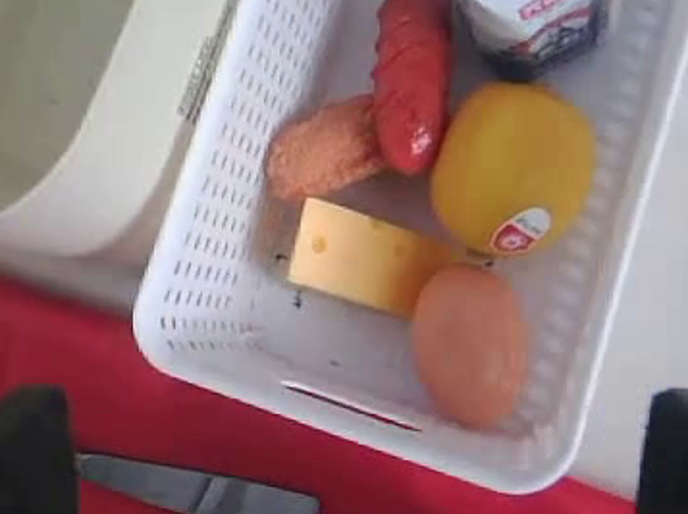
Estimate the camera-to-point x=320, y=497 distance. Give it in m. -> ~0.377 metres
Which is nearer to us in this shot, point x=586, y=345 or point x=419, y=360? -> point x=586, y=345
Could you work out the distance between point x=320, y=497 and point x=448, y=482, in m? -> ~0.052 metres
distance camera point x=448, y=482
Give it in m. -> ~0.358 metres
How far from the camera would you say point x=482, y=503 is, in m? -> ~0.354 metres
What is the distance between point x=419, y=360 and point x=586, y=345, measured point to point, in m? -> ~0.077 metres
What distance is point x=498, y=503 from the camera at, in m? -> ~0.352 metres
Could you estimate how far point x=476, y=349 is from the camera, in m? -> ~0.334 metres
